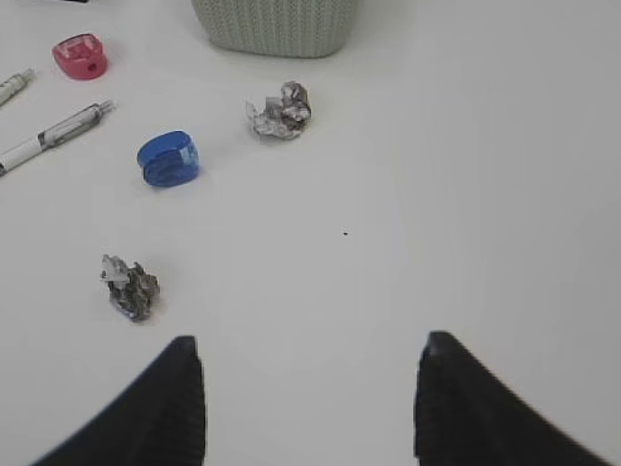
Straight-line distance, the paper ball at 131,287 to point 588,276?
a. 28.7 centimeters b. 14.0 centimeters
a
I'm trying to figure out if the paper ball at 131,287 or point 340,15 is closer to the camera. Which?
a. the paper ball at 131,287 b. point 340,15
a
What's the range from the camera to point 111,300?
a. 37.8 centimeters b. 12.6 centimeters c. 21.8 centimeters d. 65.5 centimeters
a
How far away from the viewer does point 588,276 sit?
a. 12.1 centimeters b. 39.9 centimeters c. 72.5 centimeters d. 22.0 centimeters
b
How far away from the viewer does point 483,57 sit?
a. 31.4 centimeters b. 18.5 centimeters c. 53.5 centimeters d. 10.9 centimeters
c
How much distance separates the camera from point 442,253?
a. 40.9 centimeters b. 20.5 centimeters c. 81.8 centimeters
a
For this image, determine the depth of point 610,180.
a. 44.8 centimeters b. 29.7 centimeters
a
